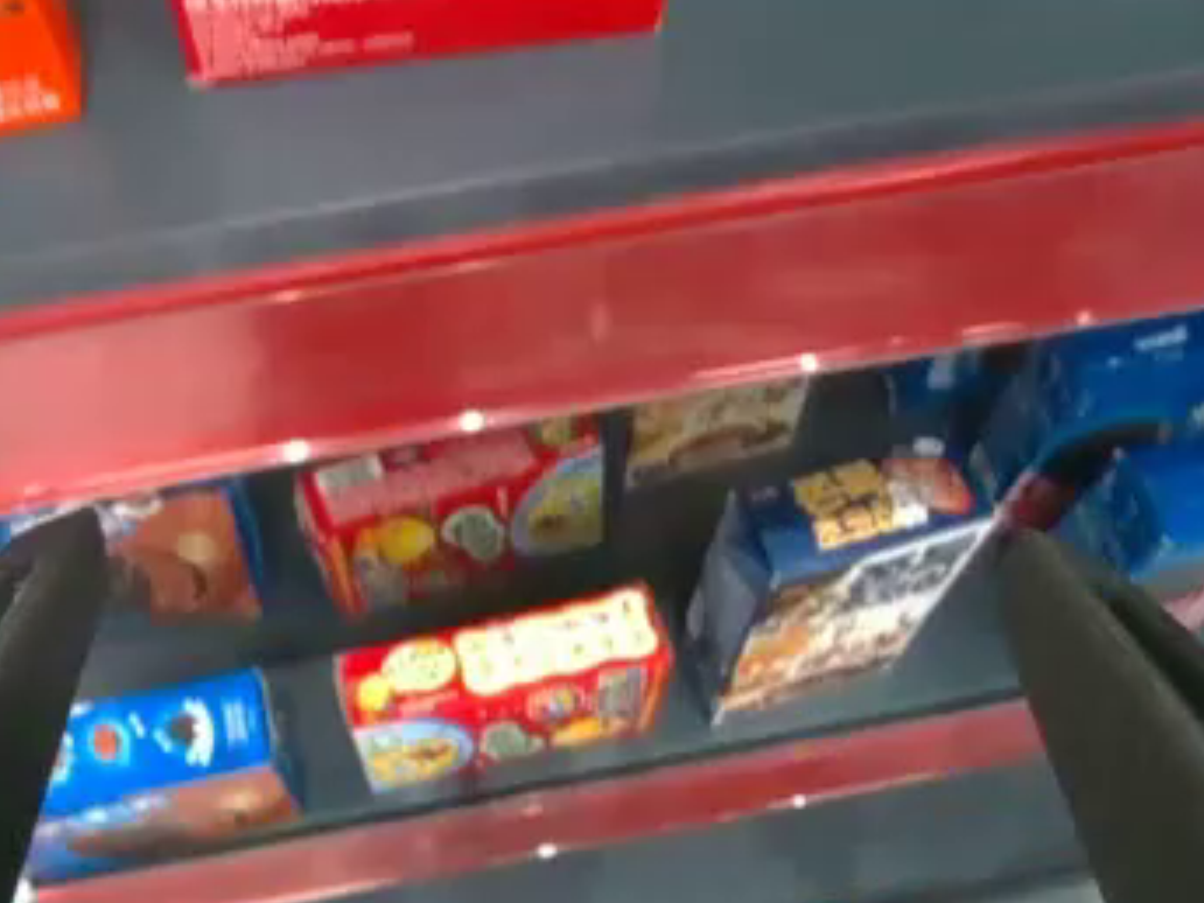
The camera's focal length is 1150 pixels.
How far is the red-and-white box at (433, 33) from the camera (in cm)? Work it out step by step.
Physical size ≈ 9.1 cm
Edges: (183, 33), (645, 33)
Apparent size = 645 - 183 = 462 px
Depth = focal length * physical size / apparent size = 1150 * 9.1 / 462 = 22.7 cm
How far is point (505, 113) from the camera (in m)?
0.220
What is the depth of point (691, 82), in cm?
22.4
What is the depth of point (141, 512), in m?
0.549
